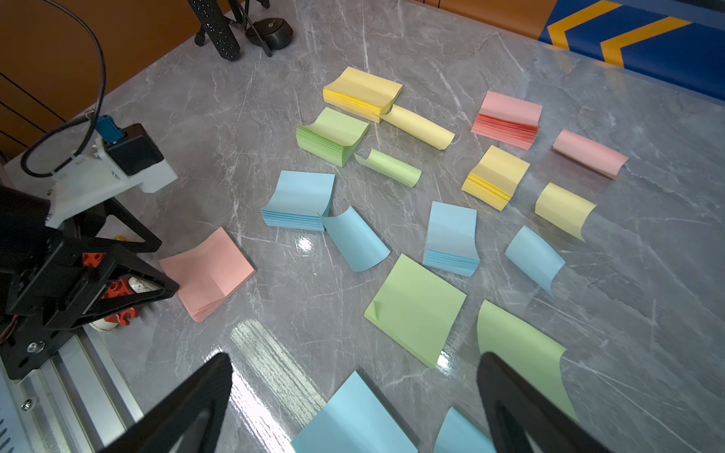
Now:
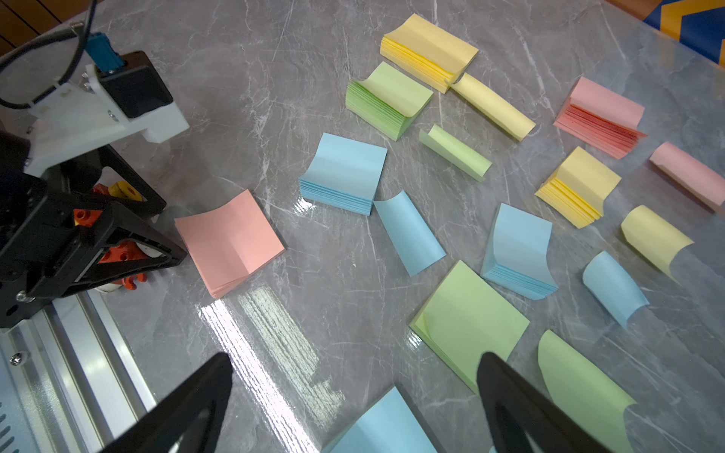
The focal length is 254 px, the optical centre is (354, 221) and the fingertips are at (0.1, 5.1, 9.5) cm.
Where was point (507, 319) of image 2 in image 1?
[447, 297]
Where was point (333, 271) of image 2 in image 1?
[297, 283]
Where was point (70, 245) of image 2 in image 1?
[79, 282]
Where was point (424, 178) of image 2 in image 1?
[368, 193]
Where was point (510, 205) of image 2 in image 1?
[441, 202]
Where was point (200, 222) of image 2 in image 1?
[182, 260]
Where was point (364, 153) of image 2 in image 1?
[316, 181]
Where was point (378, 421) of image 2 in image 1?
[343, 405]
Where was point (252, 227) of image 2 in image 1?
[226, 257]
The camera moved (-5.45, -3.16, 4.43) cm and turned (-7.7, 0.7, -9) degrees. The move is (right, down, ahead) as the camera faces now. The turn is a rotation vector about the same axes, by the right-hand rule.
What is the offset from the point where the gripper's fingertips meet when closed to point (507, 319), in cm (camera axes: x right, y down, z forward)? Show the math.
Match in image 1: (447, 297)
Lens distortion: small
With the camera's turn undone = (447, 297) rotated by (7.7, -0.7, 9) degrees = (431, 274)
Parallax in x = 431 - 507 = -76 px
Pixels from centre = 431 - 354 = 77 px
Depth = (focal length * move right - pixels from centre * move ahead) / parallax = (254 * (-5.45) - 77 * 4.43) / (-76) = (-1384.3 - 341.11) / (-76) = -1725.41 / (-76) = 22.7 cm
Right of the camera ~ 13.7 cm
Down from the camera ~ 8.1 cm
From the fingertips = (right, down, depth) - fingertips = (13.7, 8.1, 22.7) - (0.1, 5.1, 9.5) = (13.6, 3.0, 13.2) cm
If I closed now, would that point be between the fingertips? no
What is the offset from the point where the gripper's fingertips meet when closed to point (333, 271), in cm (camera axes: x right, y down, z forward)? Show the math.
Match in image 1: (297, 283)
Lens distortion: small
With the camera's turn undone = (297, 283) rotated by (7.7, -0.7, 9) degrees = (289, 238)
Parallax in x = 289 - 333 = -44 px
Pixels from centre = 289 - 354 = -65 px
Depth = (focal length * move right - pixels from centre * move ahead) / parallax = (254 * (-5.45) - (-65) * 4.43) / (-44) = (-1384.3 - (-287.95)) / (-44) = -1096.35 / (-44) = 24.9 cm
Right of the camera ~ -2.1 cm
Down from the camera ~ 4.6 cm
From the fingertips = (right, down, depth) - fingertips = (-2.1, 4.6, 24.9) - (0.1, 5.1, 9.5) = (-2.2, -0.5, 15.4) cm
If I closed now, would that point be between the fingertips? no
